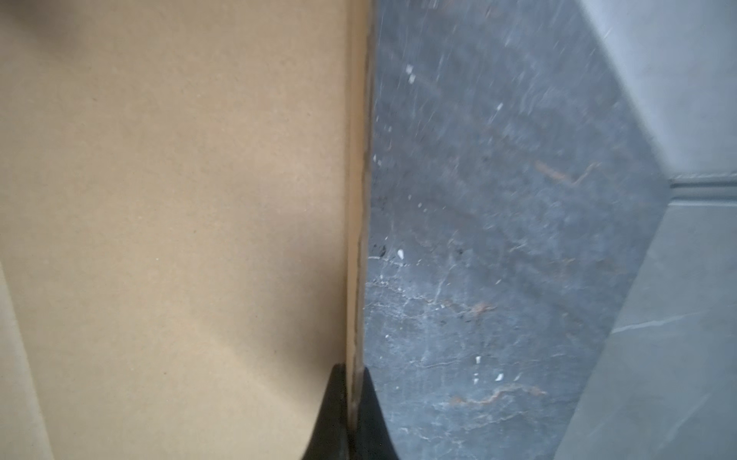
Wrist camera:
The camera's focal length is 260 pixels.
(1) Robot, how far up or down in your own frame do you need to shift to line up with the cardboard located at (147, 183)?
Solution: Up: 0.055 m
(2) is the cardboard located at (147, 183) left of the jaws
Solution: Yes
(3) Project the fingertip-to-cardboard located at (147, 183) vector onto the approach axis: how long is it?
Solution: ~0.045 m
